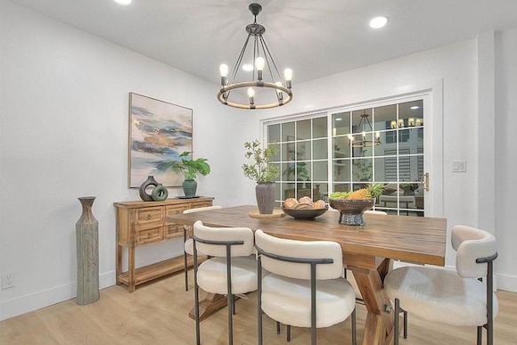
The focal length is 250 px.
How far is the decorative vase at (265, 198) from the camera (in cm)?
202.0
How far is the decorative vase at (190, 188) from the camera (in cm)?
315.4
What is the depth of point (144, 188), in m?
2.762
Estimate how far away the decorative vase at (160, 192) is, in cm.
281.2
